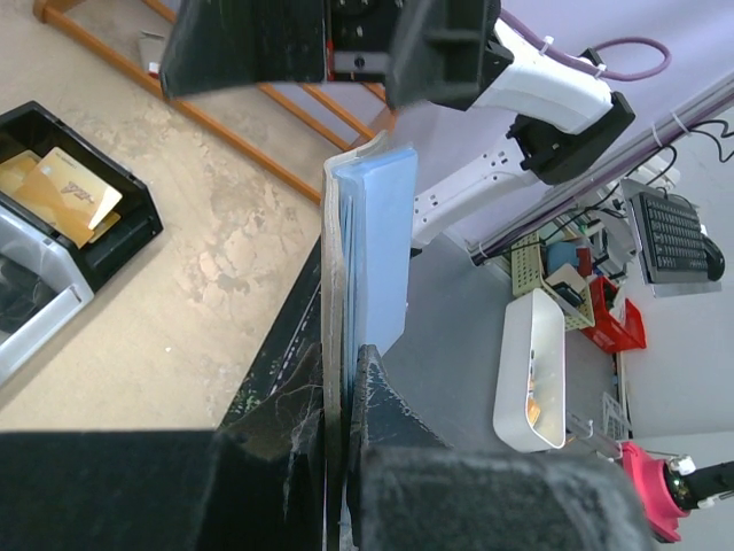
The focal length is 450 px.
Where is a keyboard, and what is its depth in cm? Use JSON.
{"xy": [673, 253], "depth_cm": 74.9}
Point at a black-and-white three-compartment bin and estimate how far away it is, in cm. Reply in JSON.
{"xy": [52, 278], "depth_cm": 45.2}
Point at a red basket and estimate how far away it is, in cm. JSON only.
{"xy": [610, 335], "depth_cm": 303.3}
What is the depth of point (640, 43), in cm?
66.7
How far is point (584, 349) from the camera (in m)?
2.90
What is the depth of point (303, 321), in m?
0.66
